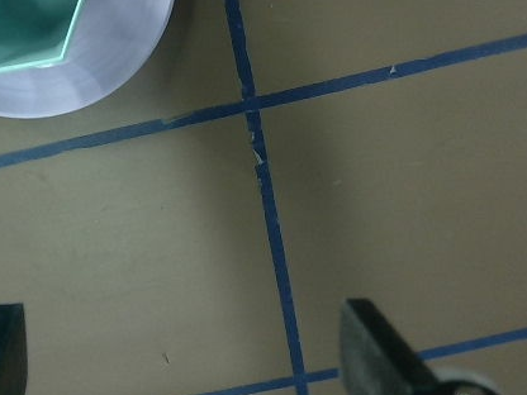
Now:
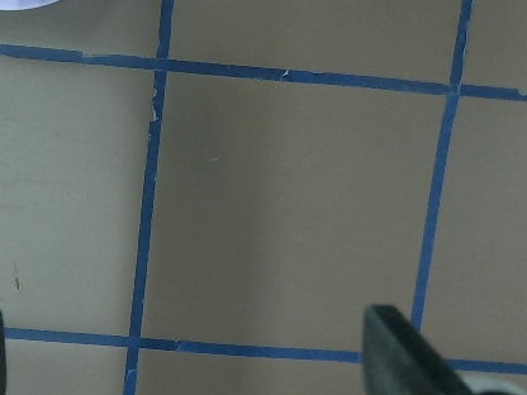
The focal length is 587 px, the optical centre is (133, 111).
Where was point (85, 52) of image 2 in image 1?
[165, 118]
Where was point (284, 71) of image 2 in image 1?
[390, 68]
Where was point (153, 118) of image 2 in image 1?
[258, 161]
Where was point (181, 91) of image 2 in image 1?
[281, 125]
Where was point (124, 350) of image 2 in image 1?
[292, 389]
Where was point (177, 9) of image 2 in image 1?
[251, 41]
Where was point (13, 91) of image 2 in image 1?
[101, 181]
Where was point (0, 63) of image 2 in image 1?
[79, 157]
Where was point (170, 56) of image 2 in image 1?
[258, 93]
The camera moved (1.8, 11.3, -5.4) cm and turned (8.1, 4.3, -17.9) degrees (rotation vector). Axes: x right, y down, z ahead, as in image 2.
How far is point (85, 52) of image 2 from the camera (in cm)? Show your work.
Match in image 1: (165, 118)
Lens distortion: small
Without the rotation = (165, 118) rotated by (-8.1, -4.3, 17.9) degrees = (105, 203)
Disparity in y = 203 − 52 = 151 px
Pixels from centre = 203 − 111 = 92 px
Depth = (focal length × move down − pixels from centre × move ahead) / disparity = (587 × 11.3 − 92 × (-5.4)) / 151 = (6633.1 − (-496.8)) / 151 = 7129.9 / 151 = 47.2 cm
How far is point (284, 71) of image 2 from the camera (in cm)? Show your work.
Match in image 1: (390, 68)
Lens distortion: small
Without the rotation = (390, 68) rotated by (-8.1, -4.3, 17.9) degrees = (330, 223)
Disparity in y = 223 − 71 = 152 px
Pixels from centre = 223 − 111 = 112 px
Depth = (focal length × move down − pixels from centre × move ahead) / disparity = (587 × 11.3 − 112 × (-5.4)) / 152 = (6633.1 − (-604.8)) / 152 = 7237.9 / 152 = 47.6 cm
